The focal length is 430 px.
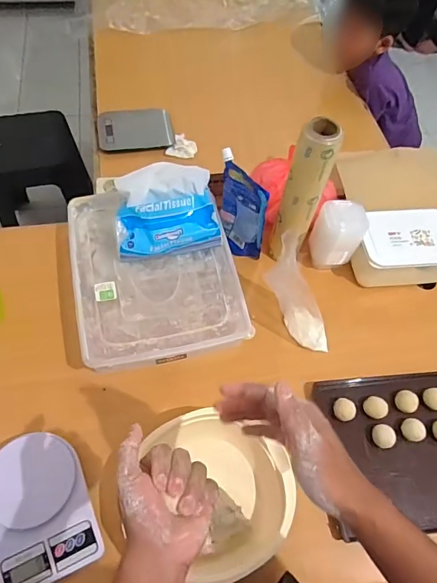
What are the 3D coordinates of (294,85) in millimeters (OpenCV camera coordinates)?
(210, -572, 1198)

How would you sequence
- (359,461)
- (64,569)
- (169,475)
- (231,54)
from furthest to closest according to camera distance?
(231,54)
(359,461)
(64,569)
(169,475)

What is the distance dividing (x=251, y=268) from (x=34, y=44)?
2068mm

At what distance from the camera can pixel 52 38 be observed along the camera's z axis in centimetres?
218.6

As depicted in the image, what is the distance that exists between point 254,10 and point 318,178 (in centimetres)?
99.0

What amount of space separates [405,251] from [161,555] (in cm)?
66.8

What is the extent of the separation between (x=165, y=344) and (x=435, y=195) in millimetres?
678

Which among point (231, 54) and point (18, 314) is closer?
point (18, 314)

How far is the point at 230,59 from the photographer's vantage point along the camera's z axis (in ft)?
4.223

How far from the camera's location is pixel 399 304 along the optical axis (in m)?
0.815

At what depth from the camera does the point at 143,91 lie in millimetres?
1151

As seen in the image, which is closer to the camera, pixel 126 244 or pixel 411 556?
pixel 411 556

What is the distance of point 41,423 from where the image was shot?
68.5 centimetres

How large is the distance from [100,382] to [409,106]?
121.9cm

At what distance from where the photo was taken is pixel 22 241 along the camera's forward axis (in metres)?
0.798

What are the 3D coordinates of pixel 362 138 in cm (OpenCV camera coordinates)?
(39.4, -41.9, 118.0)

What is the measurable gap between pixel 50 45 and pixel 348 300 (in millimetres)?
2163

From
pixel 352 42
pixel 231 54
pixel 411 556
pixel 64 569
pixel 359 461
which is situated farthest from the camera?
pixel 231 54

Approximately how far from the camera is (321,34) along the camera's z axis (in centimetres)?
133.1

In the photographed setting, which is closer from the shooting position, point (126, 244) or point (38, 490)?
point (38, 490)

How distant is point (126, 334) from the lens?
0.710 meters

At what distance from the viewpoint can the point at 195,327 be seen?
2.401 feet

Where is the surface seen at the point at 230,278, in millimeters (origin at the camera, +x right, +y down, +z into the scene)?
(21, -24, 778)
